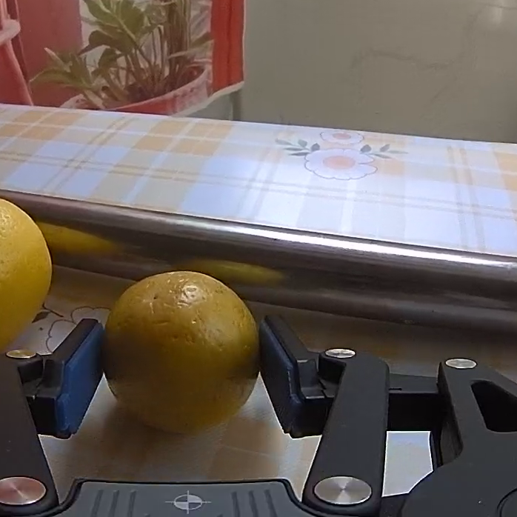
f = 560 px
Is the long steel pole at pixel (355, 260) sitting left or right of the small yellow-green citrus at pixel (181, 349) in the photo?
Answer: Right.
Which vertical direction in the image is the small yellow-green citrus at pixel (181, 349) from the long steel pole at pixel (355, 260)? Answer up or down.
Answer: Down.
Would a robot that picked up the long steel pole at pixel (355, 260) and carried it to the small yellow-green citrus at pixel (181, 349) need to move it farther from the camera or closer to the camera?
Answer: Closer.
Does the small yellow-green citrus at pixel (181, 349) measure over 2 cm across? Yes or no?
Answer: Yes.
